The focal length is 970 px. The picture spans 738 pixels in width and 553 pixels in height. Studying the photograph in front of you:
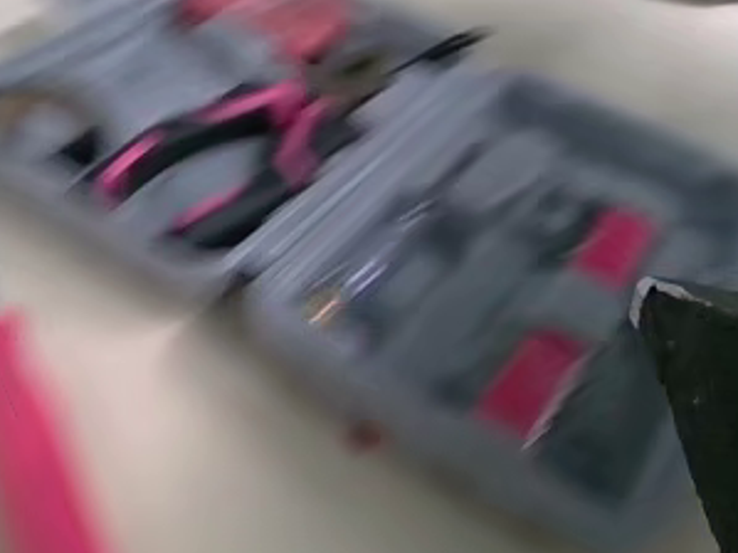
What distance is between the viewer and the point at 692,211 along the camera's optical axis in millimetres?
364

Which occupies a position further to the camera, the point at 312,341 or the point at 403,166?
the point at 403,166

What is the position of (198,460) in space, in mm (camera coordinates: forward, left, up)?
(254, 45, -48)

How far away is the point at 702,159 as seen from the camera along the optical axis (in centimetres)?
37.2

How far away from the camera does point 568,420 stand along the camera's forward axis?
0.264m

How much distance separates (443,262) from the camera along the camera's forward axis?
306 mm

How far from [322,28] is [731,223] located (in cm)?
16.7

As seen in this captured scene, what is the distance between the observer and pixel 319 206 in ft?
0.980

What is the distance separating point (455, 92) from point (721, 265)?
110 mm

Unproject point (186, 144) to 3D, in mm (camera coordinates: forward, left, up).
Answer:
(304, 58, 42)

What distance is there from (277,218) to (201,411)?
0.062 meters

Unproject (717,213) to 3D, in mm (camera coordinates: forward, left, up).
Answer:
(363, -122, 23)

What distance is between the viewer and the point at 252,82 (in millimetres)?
344

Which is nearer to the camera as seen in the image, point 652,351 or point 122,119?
point 652,351

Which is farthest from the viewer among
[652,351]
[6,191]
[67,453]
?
[6,191]

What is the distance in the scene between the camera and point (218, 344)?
28.6 centimetres

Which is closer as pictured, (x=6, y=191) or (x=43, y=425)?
(x=43, y=425)

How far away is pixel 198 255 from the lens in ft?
0.923

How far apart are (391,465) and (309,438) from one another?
0.076 ft

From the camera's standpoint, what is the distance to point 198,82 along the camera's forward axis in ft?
1.120

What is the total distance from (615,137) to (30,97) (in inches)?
8.35

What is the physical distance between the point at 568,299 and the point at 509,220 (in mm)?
43

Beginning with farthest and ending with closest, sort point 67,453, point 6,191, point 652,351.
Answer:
point 6,191, point 67,453, point 652,351
